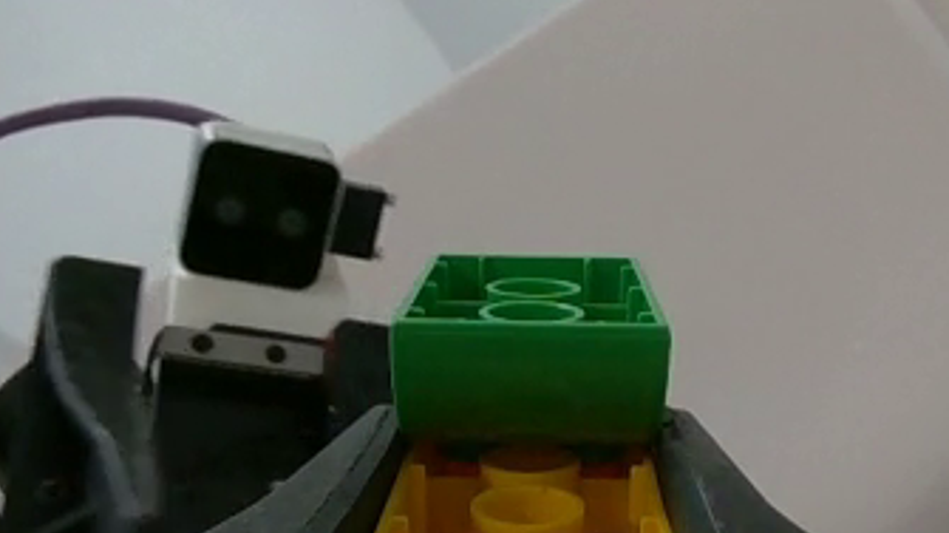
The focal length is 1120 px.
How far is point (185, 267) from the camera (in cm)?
31.7
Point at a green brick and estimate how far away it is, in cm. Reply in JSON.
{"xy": [514, 347], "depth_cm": 12.9}
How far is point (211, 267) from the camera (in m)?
0.318
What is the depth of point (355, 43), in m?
2.132
